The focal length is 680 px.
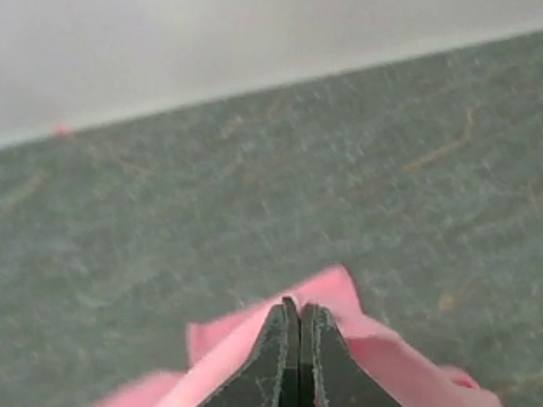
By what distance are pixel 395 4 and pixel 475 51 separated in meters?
0.114

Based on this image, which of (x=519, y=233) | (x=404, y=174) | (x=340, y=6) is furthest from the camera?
(x=340, y=6)

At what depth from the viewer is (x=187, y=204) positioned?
812mm

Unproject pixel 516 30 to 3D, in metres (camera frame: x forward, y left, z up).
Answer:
(0.808, -0.295, 0.209)

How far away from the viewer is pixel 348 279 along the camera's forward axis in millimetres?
690

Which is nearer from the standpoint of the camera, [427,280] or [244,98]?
[427,280]

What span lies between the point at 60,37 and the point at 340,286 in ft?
1.479

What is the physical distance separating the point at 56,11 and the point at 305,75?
0.305 m

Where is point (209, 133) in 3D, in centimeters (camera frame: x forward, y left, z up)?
(86.7, 7.7, 8.8)

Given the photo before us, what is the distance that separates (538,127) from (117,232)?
49.7cm

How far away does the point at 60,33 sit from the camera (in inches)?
32.60

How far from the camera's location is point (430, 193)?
72.1 cm

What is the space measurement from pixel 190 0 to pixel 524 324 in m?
0.505

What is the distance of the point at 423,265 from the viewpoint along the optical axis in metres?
0.676

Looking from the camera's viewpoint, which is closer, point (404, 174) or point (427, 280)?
point (427, 280)

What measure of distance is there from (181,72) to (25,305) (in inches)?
13.43

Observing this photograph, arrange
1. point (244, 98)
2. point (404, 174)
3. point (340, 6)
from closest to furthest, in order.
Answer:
point (404, 174), point (340, 6), point (244, 98)

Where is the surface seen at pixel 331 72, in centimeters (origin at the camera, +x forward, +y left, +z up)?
(86.3, -7.7, 16.6)

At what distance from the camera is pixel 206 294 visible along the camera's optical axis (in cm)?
73.6

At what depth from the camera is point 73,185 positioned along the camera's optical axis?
0.888 meters

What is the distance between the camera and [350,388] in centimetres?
9.4

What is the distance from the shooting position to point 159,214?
817 millimetres
